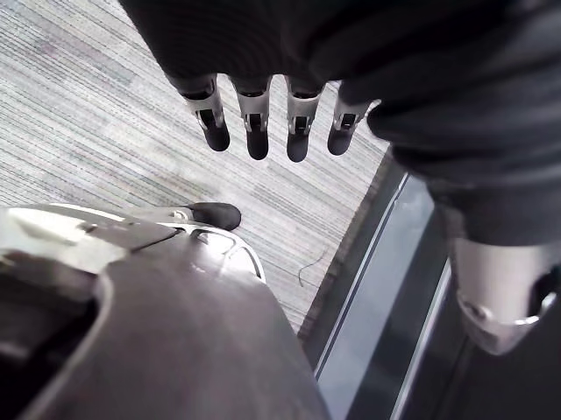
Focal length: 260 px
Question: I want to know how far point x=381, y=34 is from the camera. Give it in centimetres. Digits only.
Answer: 5.1

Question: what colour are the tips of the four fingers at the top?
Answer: the fingertips are black.

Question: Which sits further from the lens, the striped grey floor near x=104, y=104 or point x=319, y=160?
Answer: point x=319, y=160

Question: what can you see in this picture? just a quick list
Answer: robot fingers, grey carpet, a thin dark strand, dark and grey panels

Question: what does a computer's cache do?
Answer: it keeps recently or often used data close by so it can be fetched faster.

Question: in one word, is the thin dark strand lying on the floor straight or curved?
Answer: curved

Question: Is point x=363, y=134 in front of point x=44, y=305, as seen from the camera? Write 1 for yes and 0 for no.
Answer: 0

